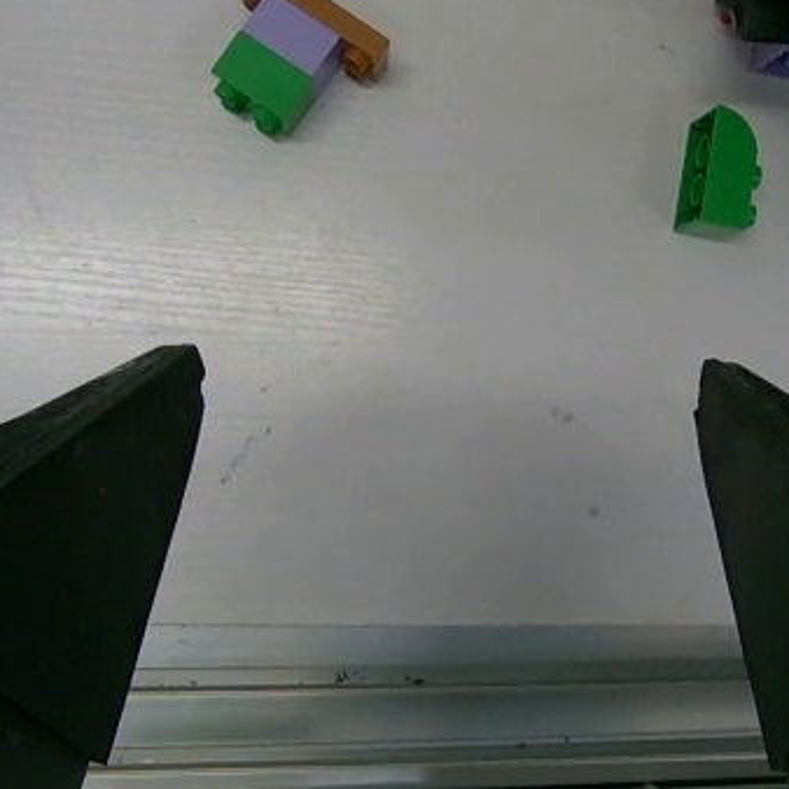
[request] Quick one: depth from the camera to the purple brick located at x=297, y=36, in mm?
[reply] That's 338 millimetres.
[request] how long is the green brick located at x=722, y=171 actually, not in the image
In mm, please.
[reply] 50 millimetres, roughly.
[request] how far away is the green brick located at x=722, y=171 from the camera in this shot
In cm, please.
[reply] I'd say 35.6 centimetres.
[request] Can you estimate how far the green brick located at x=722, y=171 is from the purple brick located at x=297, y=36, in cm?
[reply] About 16.9 centimetres, straight-line.
